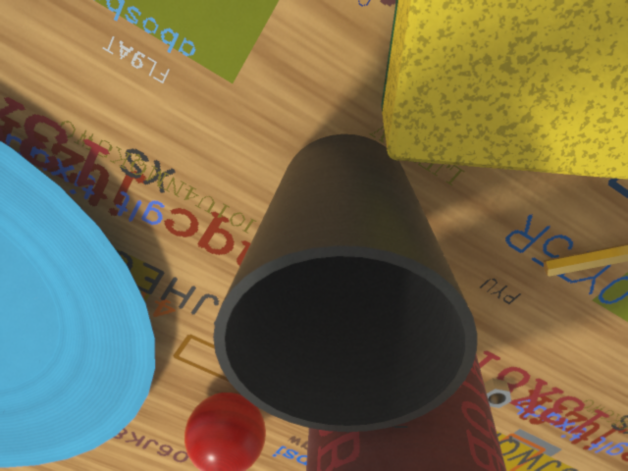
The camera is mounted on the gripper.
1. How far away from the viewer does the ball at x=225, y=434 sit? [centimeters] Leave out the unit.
25.3
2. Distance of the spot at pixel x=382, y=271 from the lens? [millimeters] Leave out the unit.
202
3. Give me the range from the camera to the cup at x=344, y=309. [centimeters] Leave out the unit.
19.5
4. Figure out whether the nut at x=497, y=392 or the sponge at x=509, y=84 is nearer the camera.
sponge
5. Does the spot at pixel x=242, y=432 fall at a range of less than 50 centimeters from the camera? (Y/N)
Y
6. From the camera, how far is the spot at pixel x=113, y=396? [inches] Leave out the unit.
10.6
